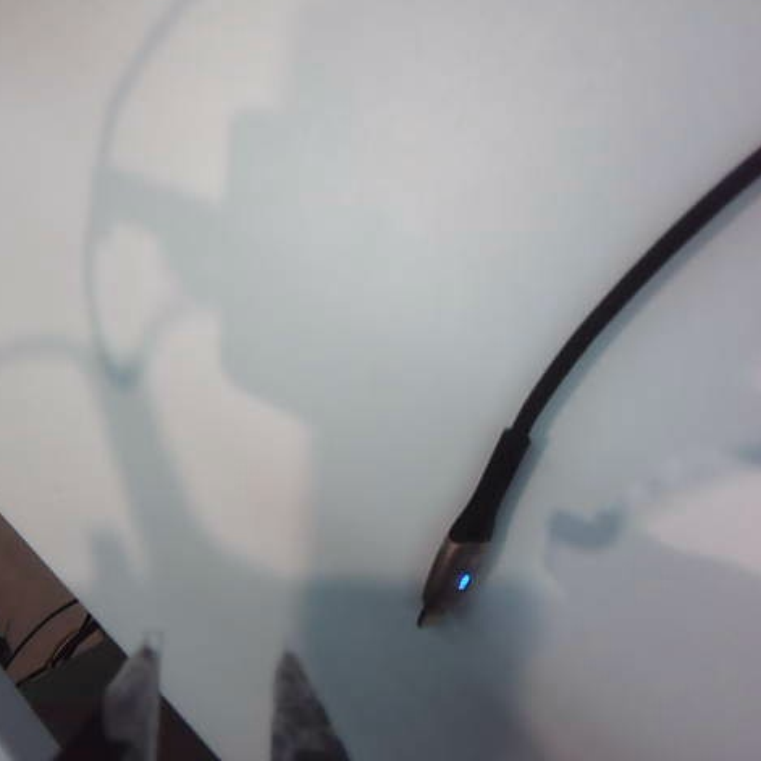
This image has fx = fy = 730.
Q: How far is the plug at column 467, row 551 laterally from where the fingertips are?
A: right: 4.7 cm
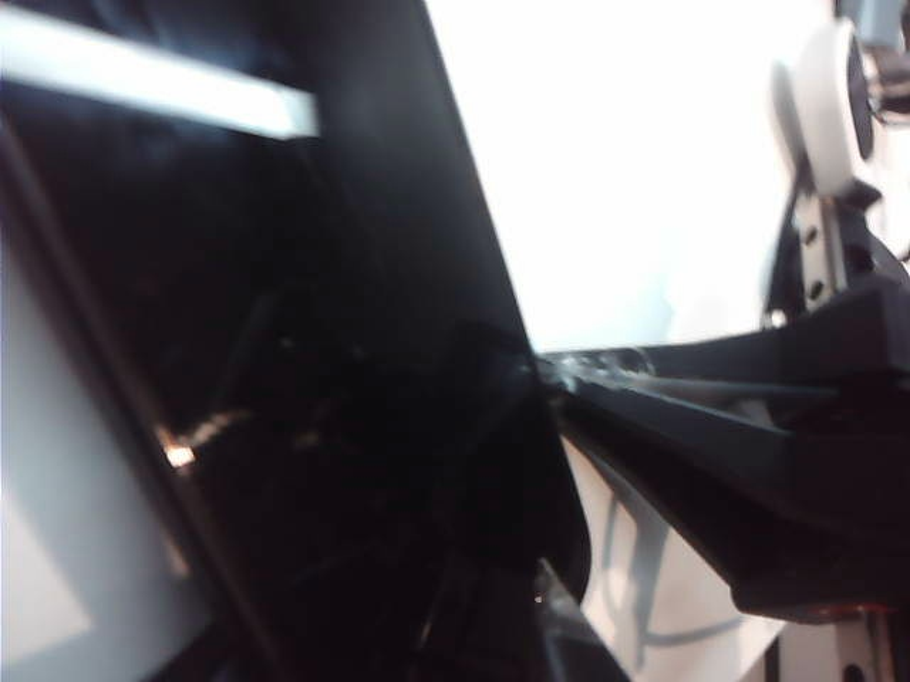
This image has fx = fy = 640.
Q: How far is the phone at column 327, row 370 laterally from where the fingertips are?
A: left: 1.4 cm
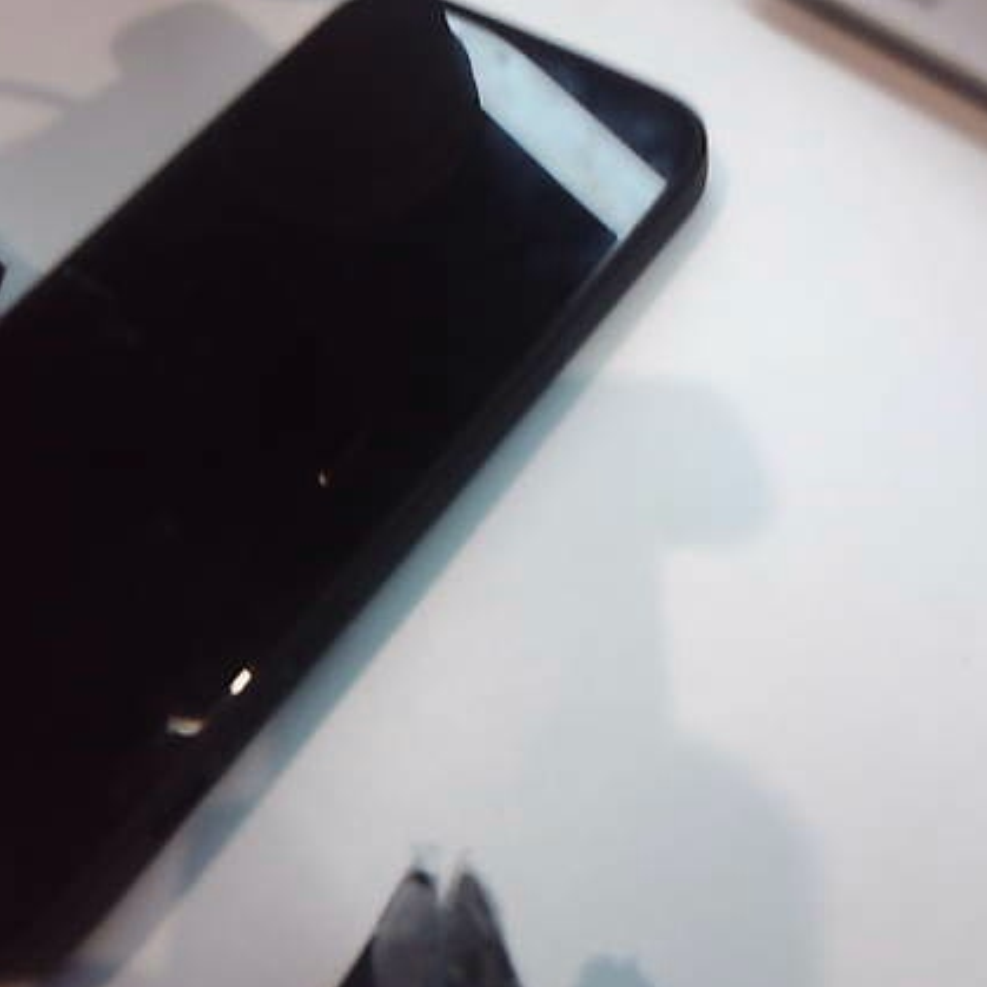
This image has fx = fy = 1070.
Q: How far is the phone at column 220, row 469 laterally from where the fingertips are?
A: left: 3.8 cm
